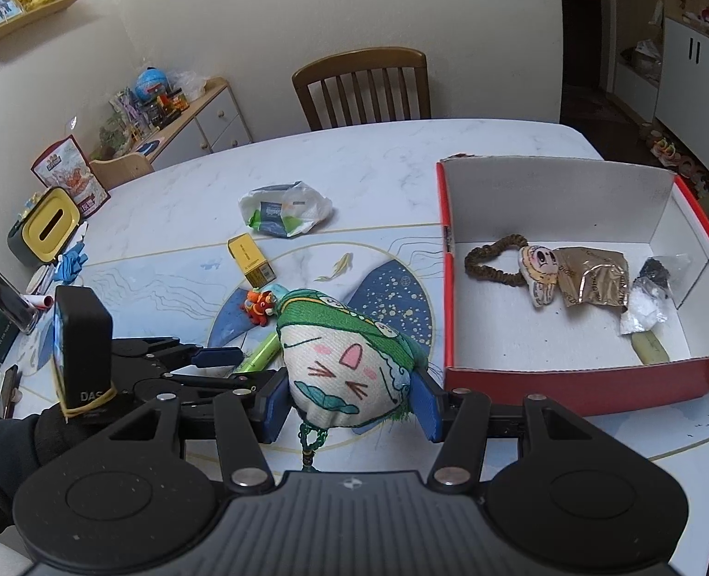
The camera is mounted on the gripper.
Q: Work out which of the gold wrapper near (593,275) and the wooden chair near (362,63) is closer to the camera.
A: the gold wrapper
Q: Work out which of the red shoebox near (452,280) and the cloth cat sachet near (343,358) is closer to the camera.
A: the cloth cat sachet
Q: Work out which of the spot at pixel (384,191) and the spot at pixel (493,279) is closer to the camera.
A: the spot at pixel (493,279)
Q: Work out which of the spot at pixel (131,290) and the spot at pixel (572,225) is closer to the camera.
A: the spot at pixel (572,225)
